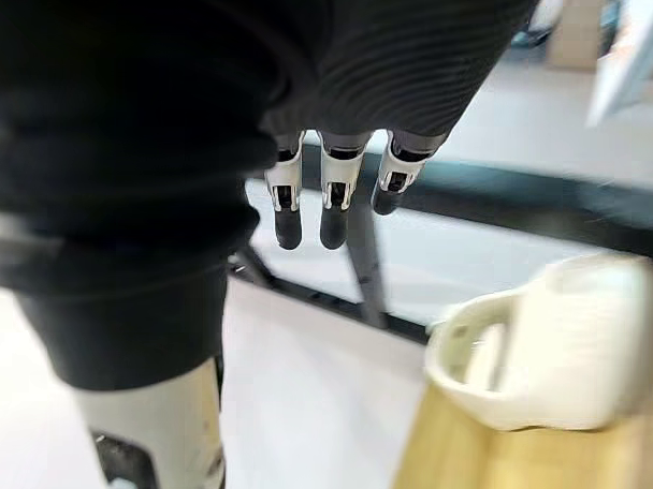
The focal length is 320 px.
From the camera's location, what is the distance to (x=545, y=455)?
0.609 feet

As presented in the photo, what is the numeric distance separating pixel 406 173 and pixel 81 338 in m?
0.123

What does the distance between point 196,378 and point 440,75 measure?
0.073 m

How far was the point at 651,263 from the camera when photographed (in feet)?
0.538

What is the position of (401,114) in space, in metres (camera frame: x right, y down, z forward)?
(0.017, -0.029, 0.074)

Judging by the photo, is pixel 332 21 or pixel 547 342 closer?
pixel 332 21

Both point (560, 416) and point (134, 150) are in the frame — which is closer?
point (134, 150)

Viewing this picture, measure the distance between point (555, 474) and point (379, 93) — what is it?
8.75 inches

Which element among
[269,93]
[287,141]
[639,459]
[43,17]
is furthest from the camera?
[639,459]

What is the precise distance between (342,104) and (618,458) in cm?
21.1

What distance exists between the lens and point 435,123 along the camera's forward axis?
0.267 feet

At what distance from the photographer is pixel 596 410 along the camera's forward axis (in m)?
0.157

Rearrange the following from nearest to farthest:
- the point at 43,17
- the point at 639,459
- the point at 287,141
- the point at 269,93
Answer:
the point at 43,17 → the point at 269,93 → the point at 287,141 → the point at 639,459

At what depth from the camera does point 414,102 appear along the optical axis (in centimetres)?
7.0

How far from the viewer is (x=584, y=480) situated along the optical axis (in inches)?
6.31

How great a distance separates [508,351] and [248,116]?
22.1 centimetres

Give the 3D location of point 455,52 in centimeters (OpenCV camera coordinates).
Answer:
(2.3, -3.4, 6.0)

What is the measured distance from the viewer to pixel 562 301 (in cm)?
17.4

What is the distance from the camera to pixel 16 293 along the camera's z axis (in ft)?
0.135

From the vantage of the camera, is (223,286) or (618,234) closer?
(223,286)

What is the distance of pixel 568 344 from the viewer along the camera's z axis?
166 mm

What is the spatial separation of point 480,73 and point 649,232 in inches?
6.43

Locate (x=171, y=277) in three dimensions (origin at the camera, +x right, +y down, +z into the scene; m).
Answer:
(-0.024, 0.005, 0.048)
